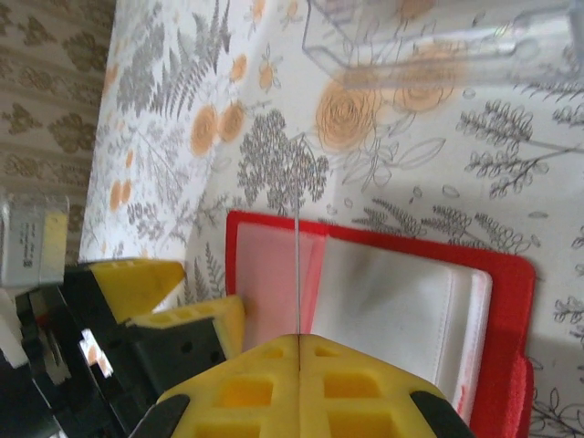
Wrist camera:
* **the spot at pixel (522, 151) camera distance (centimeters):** 11.5
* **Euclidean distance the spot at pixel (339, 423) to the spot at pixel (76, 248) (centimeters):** 66.3
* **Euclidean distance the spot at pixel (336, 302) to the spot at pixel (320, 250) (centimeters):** 2.5
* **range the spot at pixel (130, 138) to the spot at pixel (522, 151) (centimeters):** 41.4
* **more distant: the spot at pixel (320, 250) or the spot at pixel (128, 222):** spot at pixel (128, 222)
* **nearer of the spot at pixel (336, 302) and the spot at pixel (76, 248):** spot at pixel (336, 302)
